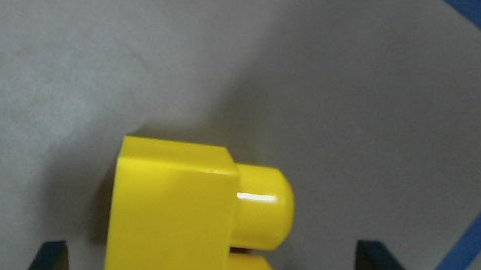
| fingertip-to-yellow block at (186, 204) distance | 3.0cm |
